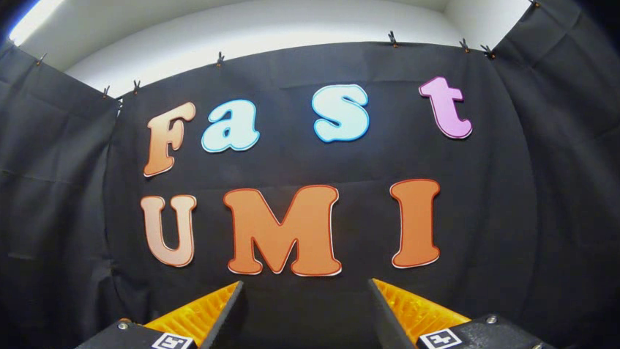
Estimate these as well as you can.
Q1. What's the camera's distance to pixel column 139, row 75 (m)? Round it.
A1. approx. 0.99 metres

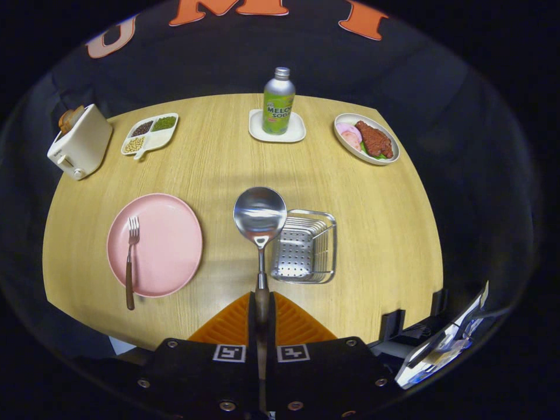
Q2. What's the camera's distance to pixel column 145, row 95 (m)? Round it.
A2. approx. 0.46 metres

